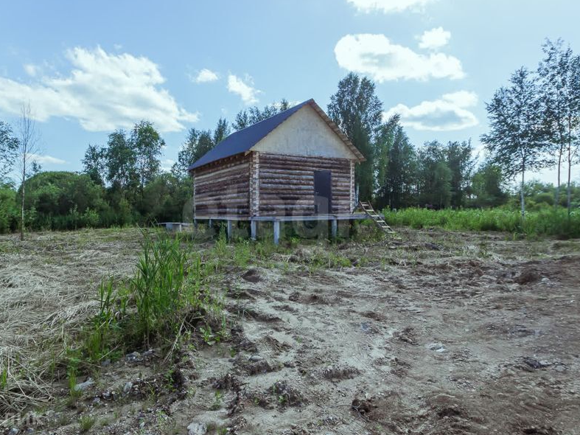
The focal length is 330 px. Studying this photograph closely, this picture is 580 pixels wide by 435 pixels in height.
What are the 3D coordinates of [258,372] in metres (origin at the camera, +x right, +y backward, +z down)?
(-0.27, -2.74, 1.30)

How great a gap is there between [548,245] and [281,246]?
823 cm

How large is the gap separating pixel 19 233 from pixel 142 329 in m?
19.7

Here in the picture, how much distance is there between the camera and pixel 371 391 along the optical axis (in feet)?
8.45

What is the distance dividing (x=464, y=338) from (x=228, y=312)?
264cm

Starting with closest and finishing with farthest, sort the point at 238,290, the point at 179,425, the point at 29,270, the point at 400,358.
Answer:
the point at 179,425
the point at 400,358
the point at 238,290
the point at 29,270

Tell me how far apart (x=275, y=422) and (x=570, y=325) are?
3585mm

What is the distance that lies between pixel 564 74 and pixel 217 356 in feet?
65.2

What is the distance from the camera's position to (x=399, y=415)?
2280 millimetres

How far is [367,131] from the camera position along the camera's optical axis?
102ft

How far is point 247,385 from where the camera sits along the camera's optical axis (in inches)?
99.7

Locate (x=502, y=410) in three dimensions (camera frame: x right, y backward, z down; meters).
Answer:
(1.42, -2.32, 1.30)

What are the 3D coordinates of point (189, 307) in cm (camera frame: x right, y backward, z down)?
(-115, -363, 101)

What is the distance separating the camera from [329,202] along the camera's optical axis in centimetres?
1400

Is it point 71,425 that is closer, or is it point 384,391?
point 71,425

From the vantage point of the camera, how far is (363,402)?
2404 mm

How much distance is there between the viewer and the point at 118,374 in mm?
2703

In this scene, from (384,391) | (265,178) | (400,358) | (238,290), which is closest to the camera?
(384,391)

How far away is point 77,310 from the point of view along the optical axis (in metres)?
3.77

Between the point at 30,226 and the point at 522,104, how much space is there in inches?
1102

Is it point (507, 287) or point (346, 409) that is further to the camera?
point (507, 287)

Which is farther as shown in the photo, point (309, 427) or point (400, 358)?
point (400, 358)

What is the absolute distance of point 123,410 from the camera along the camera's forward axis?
2.26 metres
